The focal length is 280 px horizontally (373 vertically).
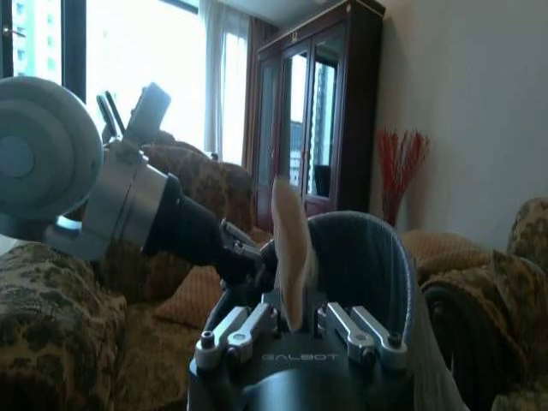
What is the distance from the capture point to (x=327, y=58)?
2.496 m

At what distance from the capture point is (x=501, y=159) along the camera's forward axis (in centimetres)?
175.4

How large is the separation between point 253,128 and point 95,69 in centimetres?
182.6

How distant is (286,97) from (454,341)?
2.403 metres

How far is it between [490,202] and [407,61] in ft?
3.517

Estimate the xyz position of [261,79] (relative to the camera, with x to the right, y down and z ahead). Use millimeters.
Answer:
(-176, -1229, 3489)

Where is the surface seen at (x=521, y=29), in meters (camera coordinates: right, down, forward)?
(1.498, -0.820, 1.677)

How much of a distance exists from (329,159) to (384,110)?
0.593 m

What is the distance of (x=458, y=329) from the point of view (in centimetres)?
111.2

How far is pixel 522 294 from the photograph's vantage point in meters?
1.059

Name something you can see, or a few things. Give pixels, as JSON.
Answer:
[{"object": "pale scrap", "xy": [289, 257]}]

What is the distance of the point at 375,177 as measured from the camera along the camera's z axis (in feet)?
8.364

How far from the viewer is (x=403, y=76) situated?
2.323 m

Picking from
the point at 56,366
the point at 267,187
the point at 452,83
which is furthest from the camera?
the point at 267,187

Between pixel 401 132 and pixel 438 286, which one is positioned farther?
pixel 401 132

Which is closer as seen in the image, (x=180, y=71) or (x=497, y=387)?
(x=497, y=387)

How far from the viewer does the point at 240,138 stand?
3641mm

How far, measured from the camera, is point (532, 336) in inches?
40.43
